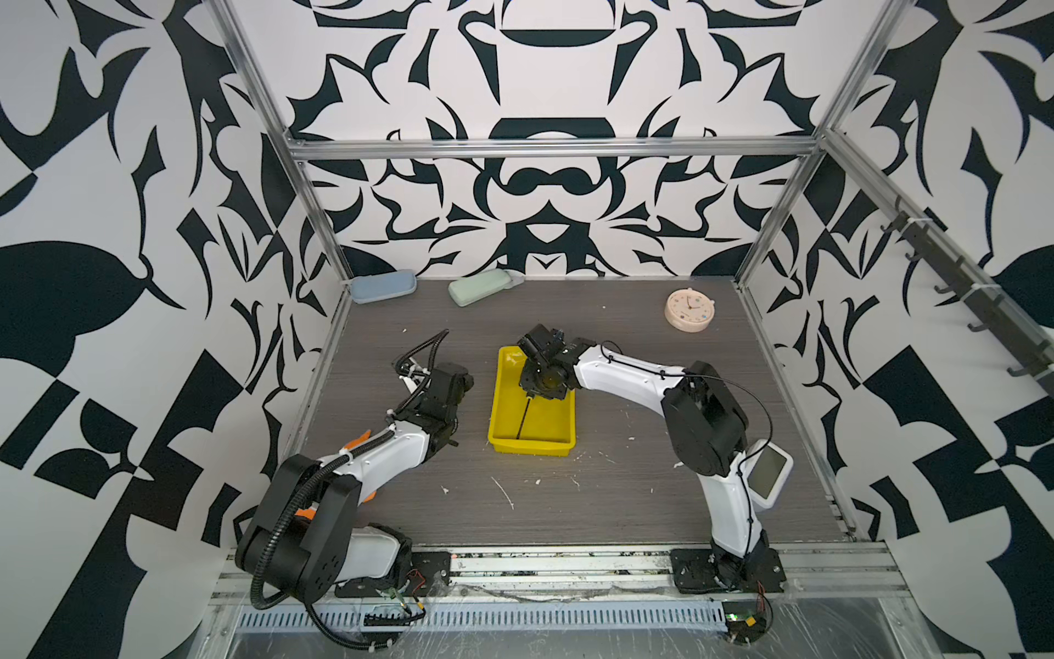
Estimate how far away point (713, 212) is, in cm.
111.0
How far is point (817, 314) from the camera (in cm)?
95.4
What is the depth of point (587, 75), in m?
0.850
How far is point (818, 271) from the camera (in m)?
0.964
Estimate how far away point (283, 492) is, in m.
0.448
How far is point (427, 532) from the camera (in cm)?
81.0
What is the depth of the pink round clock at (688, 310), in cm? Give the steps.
Real size ≈ 13.0 cm
Endpoints: (666, 298), (711, 321)
Size in the image = √((711 − 666)² + (321 − 298)²) = 51 px
Focal length ≈ 420 px
Depth = focal length × real size / size in the image = 420 × 13.0 / 51 = 107.1 cm
